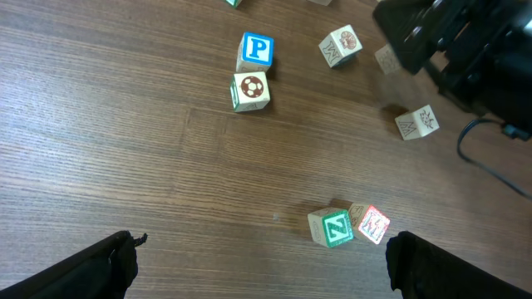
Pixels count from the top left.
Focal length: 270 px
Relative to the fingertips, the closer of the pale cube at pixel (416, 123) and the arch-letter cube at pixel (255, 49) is the arch-letter cube.
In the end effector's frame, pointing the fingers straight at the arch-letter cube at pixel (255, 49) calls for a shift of 1.0 cm left and 4.5 cm up.
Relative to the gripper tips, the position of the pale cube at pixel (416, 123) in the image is higher.
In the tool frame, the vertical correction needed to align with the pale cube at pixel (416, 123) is 3.4 cm down.
